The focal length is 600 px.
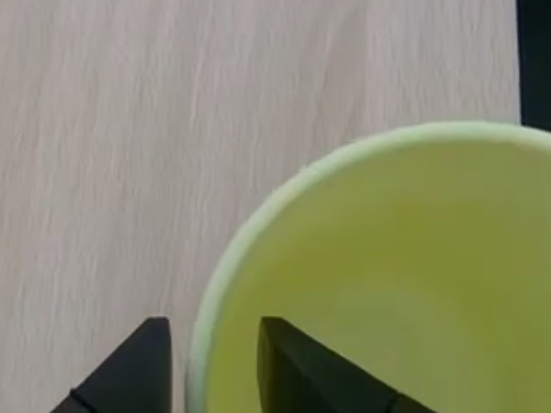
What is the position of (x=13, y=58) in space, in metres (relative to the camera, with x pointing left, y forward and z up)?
(0.090, 0.197, 0.051)

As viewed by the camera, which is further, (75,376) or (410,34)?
(410,34)

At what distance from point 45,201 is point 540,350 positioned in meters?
0.14

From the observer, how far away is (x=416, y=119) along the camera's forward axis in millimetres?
206

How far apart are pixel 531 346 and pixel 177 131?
0.384 ft

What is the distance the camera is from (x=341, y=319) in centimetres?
15.2

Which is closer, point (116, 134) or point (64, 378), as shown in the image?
point (64, 378)

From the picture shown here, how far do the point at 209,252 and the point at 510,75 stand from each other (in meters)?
0.11

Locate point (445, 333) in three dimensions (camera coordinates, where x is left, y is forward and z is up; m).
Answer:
(-0.040, 0.152, -0.031)

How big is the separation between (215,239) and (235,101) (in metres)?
0.05

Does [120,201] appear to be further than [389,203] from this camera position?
Yes

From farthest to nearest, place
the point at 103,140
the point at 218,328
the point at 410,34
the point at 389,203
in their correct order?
the point at 410,34, the point at 103,140, the point at 389,203, the point at 218,328

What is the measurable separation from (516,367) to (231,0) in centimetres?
14.4

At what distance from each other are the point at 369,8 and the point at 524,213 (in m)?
0.12

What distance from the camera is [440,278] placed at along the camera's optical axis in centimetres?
14.5

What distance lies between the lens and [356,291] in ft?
0.49

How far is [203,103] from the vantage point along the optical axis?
0.656 feet

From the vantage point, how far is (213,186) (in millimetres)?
192

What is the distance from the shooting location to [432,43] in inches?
8.42

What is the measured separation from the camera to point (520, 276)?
13.4 cm

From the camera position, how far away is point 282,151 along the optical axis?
0.650 ft

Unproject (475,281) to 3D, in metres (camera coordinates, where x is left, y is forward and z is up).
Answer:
(-0.043, 0.141, -0.017)

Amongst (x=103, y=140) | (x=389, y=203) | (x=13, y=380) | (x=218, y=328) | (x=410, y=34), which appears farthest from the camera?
(x=410, y=34)
